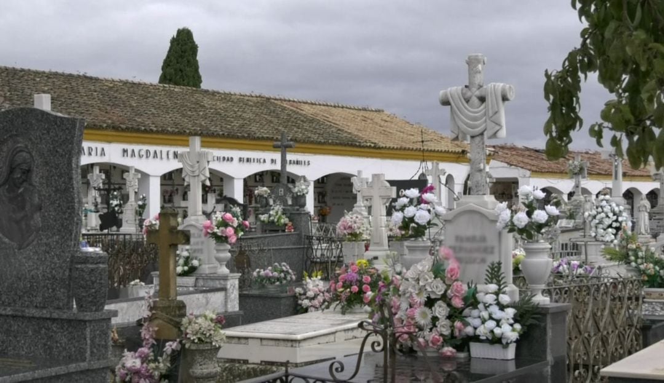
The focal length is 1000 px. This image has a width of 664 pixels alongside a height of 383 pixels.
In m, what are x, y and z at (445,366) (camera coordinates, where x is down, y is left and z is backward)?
(1.33, -0.87, -7.62)

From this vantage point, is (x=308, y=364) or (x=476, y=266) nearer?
(x=476, y=266)

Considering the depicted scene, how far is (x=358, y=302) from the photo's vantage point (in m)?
11.4

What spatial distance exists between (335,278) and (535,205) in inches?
177

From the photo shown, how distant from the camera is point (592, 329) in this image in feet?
30.3

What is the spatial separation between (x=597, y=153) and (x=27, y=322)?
51.2 meters

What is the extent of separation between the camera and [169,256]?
896cm

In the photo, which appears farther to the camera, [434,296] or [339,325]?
[339,325]

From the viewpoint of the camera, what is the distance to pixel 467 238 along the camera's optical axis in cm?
836

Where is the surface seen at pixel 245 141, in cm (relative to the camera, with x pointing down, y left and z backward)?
(-152, 266, -3047)

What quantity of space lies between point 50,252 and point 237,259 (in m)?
9.46

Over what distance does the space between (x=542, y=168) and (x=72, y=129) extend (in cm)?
3817

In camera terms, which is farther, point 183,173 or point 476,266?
point 183,173

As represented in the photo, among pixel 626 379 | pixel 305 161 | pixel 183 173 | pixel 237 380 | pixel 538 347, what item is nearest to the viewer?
pixel 626 379

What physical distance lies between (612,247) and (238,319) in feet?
18.9

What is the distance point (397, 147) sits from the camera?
35312 millimetres

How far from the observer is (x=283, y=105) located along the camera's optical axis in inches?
1432

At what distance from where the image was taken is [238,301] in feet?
46.3

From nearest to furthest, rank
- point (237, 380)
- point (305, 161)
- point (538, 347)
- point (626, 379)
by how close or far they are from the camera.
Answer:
point (626, 379), point (538, 347), point (237, 380), point (305, 161)

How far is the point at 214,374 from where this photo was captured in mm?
8109

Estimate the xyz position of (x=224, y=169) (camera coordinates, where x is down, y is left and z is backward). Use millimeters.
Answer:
(-644, 3229, -29875)

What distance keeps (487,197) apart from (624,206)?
1294 centimetres

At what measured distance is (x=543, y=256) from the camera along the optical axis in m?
8.33
